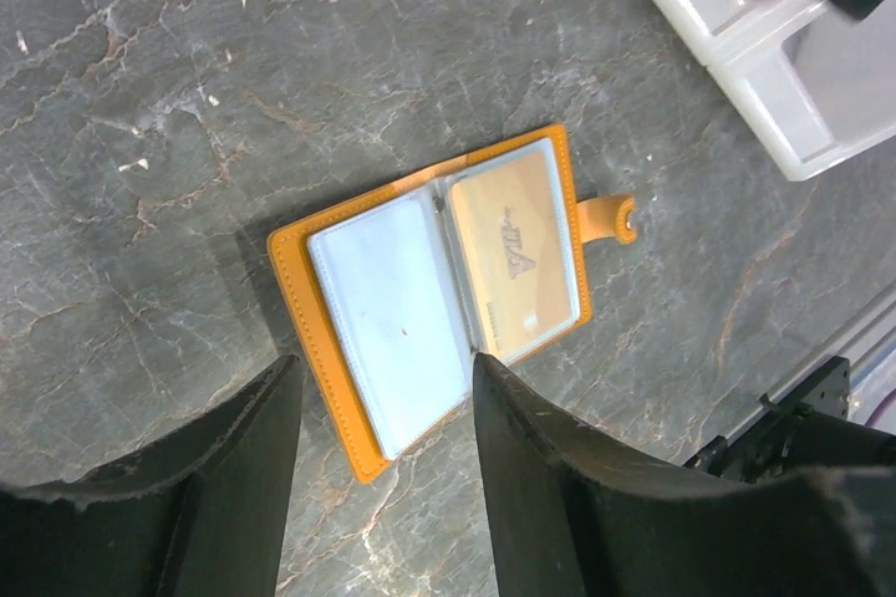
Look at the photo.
The gold card near [510, 256]: left or right of the hand? Answer in JSON.
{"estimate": "right"}

remaining TCP advance to the gold card near [510, 256] in mm? Answer in JSON.
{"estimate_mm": 89}

